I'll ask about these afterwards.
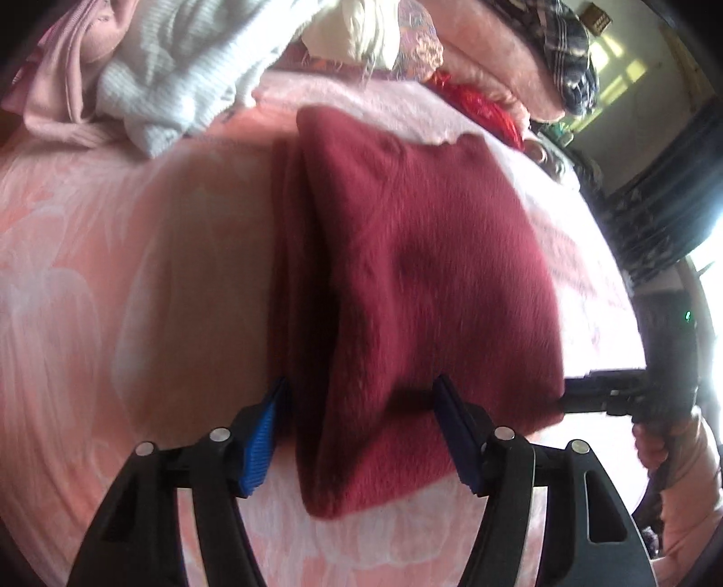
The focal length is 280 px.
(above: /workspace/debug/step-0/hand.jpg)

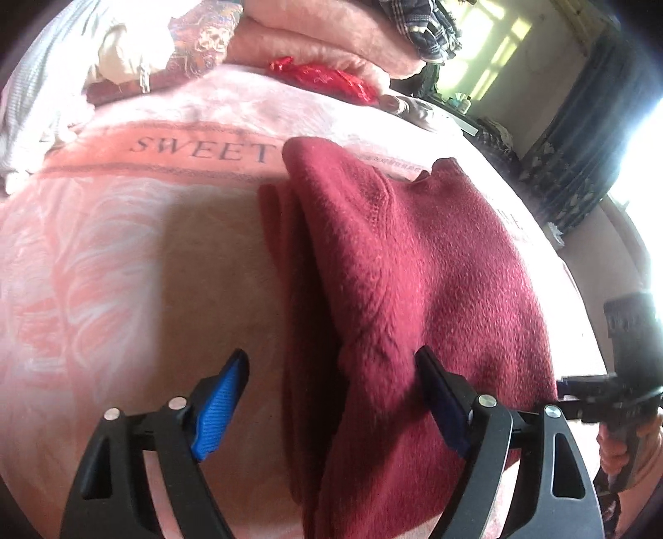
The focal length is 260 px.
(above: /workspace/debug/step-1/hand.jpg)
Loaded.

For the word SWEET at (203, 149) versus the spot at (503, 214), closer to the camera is the word SWEET at (203, 149).
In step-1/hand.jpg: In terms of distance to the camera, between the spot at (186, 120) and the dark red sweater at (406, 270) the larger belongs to the spot at (186, 120).
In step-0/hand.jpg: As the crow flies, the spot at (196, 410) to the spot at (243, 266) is 10 cm.
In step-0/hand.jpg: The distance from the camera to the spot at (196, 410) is 13 cm.
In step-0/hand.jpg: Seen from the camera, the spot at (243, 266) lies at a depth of 17 cm.
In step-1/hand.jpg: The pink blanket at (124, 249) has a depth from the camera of 15 cm.
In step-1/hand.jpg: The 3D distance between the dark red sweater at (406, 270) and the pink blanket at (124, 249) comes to 20 cm.
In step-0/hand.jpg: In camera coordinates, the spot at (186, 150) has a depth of 19 cm.
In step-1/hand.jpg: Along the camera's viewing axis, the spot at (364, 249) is 12 cm out.
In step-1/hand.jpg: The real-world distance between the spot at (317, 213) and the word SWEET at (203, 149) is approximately 21 cm.
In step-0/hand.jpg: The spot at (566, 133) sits 113 cm from the camera.
